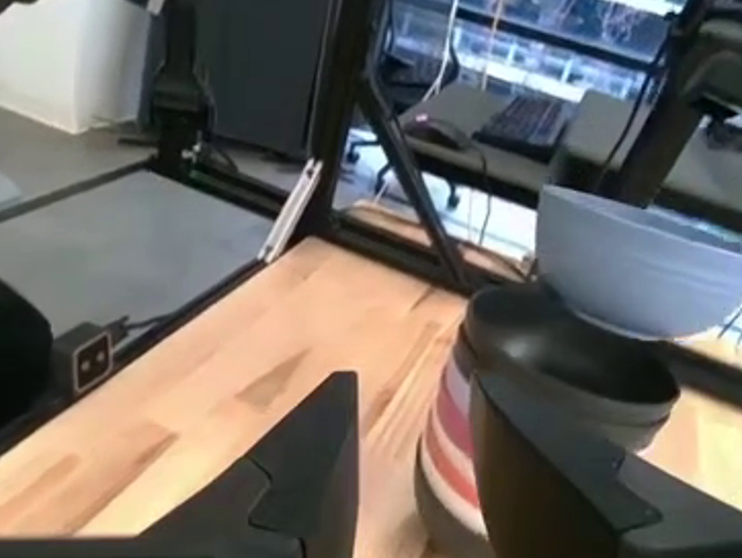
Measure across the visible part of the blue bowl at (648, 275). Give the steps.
Real span: about 12.6 cm
Edge pixels: (537, 239), (737, 305)
Span in the image = sqrt((737 - 537)^2 + (305 - 239)^2) = 211 px
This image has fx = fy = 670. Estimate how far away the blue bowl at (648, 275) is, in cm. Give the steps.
Distance = focal length * real span / span in the image = 670 * 12.6 / 211 = 40.0 cm
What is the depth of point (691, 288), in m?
0.39
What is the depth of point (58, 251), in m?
2.37
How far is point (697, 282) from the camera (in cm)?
38.3
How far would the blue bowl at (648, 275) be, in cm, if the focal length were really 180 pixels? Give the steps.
Distance = focal length * real span / span in the image = 180 * 12.6 / 211 = 10.7 cm
